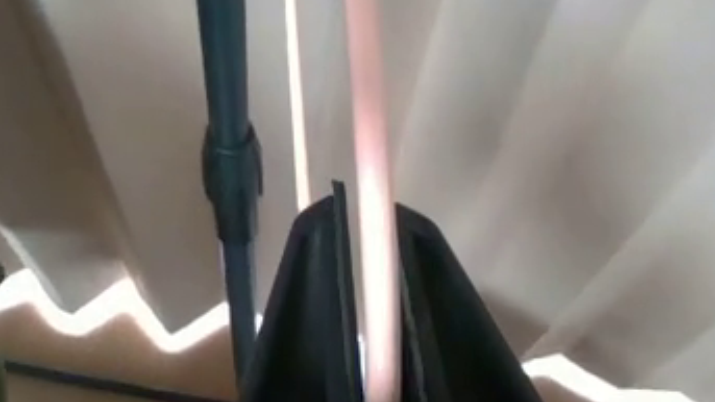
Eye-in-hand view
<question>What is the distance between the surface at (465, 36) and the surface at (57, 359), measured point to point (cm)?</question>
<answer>84 cm.</answer>
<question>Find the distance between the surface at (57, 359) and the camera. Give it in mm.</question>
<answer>1037 mm.</answer>
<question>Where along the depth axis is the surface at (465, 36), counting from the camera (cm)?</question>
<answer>54 cm.</answer>
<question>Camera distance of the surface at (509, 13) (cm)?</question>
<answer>52 cm.</answer>
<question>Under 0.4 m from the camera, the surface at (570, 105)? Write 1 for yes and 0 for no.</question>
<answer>0</answer>
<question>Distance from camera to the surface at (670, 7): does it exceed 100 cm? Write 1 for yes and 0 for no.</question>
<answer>0</answer>
